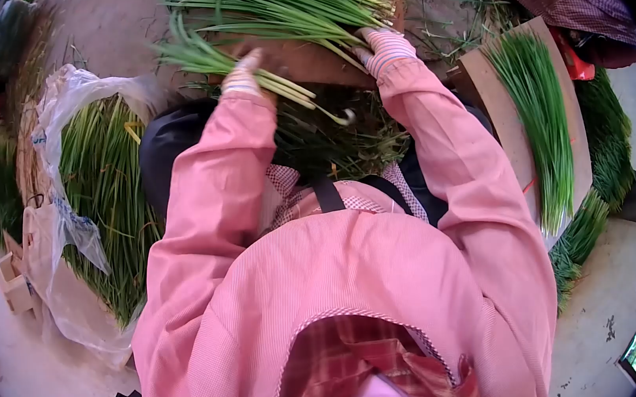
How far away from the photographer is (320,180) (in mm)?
382

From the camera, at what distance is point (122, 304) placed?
0.420m

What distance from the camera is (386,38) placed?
11.58 inches

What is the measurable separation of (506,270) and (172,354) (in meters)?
0.289

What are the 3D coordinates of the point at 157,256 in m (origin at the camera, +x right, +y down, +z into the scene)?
(-0.183, 0.066, 0.226)

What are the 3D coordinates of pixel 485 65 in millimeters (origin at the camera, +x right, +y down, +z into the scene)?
(325, -258, 329)

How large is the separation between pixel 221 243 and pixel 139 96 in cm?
34.1

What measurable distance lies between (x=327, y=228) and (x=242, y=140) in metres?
0.140

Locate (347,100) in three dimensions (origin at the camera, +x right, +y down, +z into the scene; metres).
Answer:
(0.078, -0.255, 0.591)

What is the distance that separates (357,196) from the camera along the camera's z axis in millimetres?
346

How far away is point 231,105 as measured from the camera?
26.2 cm

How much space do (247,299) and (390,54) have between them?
13.67 inches

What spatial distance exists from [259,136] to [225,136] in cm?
4.1

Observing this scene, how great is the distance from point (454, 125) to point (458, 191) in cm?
8.7

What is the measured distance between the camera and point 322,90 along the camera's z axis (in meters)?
0.583

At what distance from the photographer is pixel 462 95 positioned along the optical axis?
0.408m

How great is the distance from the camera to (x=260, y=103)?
0.279 metres

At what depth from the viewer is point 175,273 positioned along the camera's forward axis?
21.7cm
